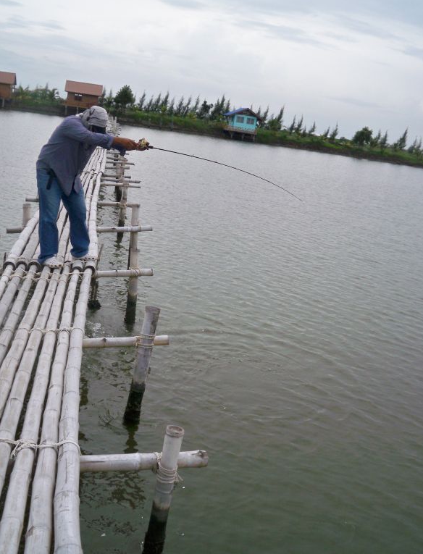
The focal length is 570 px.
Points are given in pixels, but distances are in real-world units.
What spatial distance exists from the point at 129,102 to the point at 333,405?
6967 cm

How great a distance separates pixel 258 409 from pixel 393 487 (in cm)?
197

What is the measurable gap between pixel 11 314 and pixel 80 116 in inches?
109

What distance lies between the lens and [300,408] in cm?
785

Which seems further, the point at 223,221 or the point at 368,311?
the point at 223,221

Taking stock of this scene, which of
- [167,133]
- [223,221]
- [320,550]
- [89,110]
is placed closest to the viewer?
[320,550]

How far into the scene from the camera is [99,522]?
5.15m

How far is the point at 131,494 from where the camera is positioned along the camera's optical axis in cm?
558

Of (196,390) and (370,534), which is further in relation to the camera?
(196,390)

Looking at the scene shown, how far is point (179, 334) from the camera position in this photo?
963 centimetres

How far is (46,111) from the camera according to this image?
65824 millimetres

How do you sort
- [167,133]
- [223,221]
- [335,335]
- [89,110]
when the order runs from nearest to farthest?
[89,110] → [335,335] → [223,221] → [167,133]

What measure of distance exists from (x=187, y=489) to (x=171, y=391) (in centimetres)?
201

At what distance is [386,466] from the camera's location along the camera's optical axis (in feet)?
22.4

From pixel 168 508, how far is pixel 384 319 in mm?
8574

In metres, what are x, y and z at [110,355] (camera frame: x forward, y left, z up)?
(8.45, 1.50, -1.17)

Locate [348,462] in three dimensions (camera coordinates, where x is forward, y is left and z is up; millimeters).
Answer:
(6780, -1647, -2224)

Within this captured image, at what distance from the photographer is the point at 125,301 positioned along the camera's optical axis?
10906 mm

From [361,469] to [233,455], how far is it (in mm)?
1548

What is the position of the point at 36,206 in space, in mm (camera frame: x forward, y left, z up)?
(18871, 5786, 2348)

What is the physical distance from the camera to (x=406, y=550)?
5502mm

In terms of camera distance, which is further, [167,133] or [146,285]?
[167,133]

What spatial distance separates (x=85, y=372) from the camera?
25.7ft
